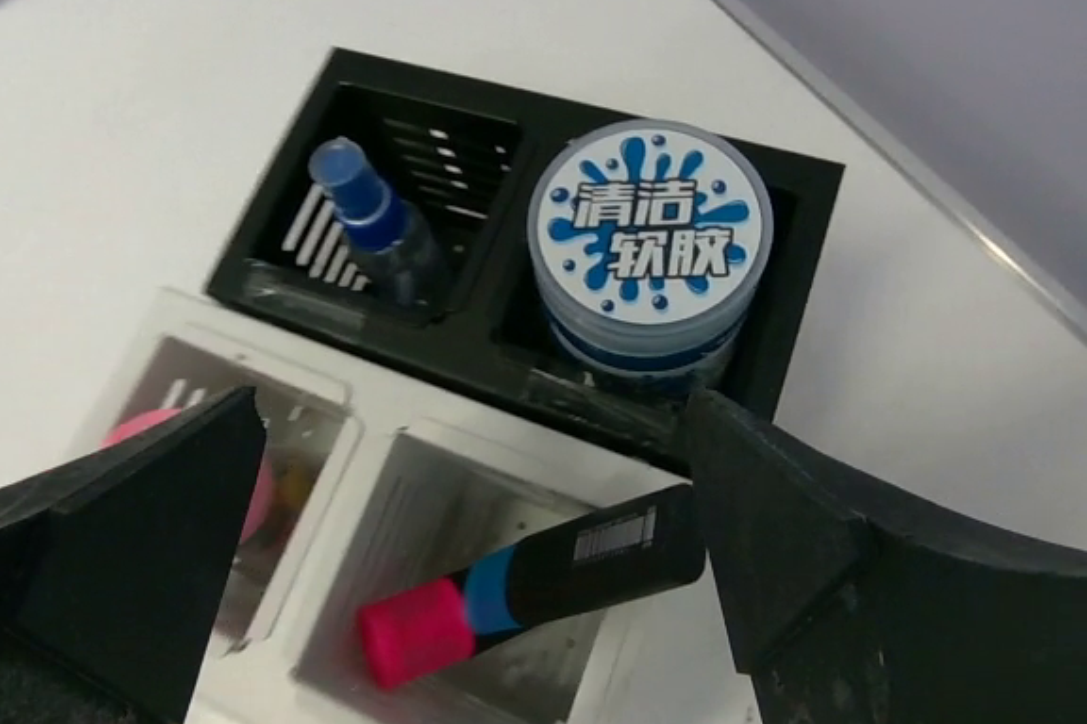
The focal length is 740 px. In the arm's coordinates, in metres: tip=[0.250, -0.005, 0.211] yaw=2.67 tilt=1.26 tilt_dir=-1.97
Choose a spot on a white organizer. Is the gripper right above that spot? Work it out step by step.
White organizer: pixel (361, 453)
Where the gripper would land: (529, 467)
Offset right in the image ≈ -0.050 m
Offset up in the image ≈ 0.005 m
Image right, in the arm's axes = (cos(yaw), sin(yaw)) = (cos(2.67), sin(2.67)) = (-0.891, 0.454)
Image up, in the arm's axes = (-sin(yaw), cos(yaw)) = (-0.454, -0.891)
Move = offset right × image right + offset up × image up = -0.050 × (-0.891, 0.454) + 0.005 × (-0.454, -0.891) = (0.042, -0.027) m
New position = tip + move = (0.250, -0.005) + (0.042, -0.027) = (0.292, -0.032) m
Distance to move = √(0.042² + (-0.027)²) = 0.050 m
Lined up (within 0.02 m)? 0.050 ≥ 0.02, so no
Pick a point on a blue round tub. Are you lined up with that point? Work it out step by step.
Blue round tub: pixel (652, 244)
Where the gripper would land: (529, 467)
Offset right in the image ≈ 0.039 m
Offset up in the image ≈ 0.051 m
Image right, in the arm's axes = (cos(yaw), sin(yaw)) = (cos(2.67), sin(2.67)) = (-0.891, 0.454)
Image up, in the arm's axes = (-sin(yaw), cos(yaw)) = (-0.454, -0.891)
Move = offset right × image right + offset up × image up = 0.039 × (-0.891, 0.454) + 0.051 × (-0.454, -0.891) = (-0.058, -0.028) m
New position = tip + move = (0.250, -0.005) + (-0.058, -0.028) = (0.192, -0.033) m
Distance to move = √((-0.058)² + (-0.028)²) = 0.064 m
Lined up (within 0.02 m)? 0.064 ≥ 0.02, so no
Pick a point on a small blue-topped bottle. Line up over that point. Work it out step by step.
Small blue-topped bottle: pixel (374, 227)
Where the gripper would land: (529, 467)
Offset right in the image ≈ -0.052 m
Offset up in the image ≈ 0.082 m
Image right, in the arm's axes = (cos(yaw), sin(yaw)) = (cos(2.67), sin(2.67)) = (-0.891, 0.454)
Image up, in the arm's axes = (-sin(yaw), cos(yaw)) = (-0.454, -0.891)
Move = offset right × image right + offset up × image up = -0.052 × (-0.891, 0.454) + 0.082 × (-0.454, -0.891) = (0.009, -0.097) m
New position = tip + move = (0.250, -0.005) + (0.009, -0.097) = (0.259, -0.102) m
Distance to move = √(0.009² + (-0.097)²) = 0.097 m
Lined up to begin with (within 0.02 m)? 0.097 ≥ 0.02, so no
